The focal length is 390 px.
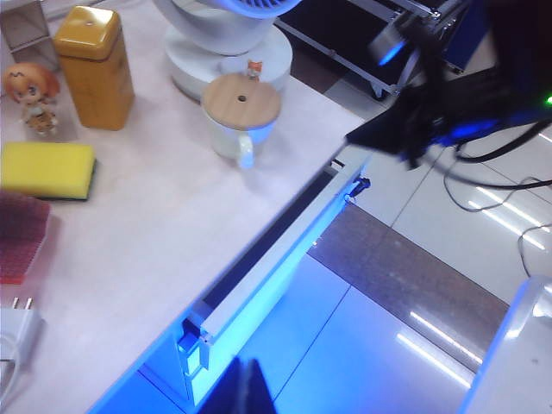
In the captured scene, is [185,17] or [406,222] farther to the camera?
[406,222]

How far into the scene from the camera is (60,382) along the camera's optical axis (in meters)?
0.374

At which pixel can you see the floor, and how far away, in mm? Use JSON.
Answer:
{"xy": [431, 258], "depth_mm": 1441}

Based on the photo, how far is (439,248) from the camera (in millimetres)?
1471

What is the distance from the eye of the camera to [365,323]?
1.256 meters

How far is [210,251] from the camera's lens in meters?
0.477

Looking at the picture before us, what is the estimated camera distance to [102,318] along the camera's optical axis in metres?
0.413

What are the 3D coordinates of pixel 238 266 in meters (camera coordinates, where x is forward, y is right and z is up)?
(0.491, -0.056, -0.074)

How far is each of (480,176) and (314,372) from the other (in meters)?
1.147

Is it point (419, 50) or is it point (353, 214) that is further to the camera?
point (353, 214)

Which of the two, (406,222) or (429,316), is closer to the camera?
(429,316)

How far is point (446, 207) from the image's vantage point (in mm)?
1593

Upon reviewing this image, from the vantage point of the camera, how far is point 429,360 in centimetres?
121.9

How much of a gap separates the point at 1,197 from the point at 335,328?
39.65 inches

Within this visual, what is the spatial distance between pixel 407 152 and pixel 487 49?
2388mm

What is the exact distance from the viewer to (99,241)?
46.1 cm

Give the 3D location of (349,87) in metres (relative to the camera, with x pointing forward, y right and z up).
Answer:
(1.900, 0.321, 0.584)

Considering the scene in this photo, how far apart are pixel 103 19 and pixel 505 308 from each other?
4.786ft
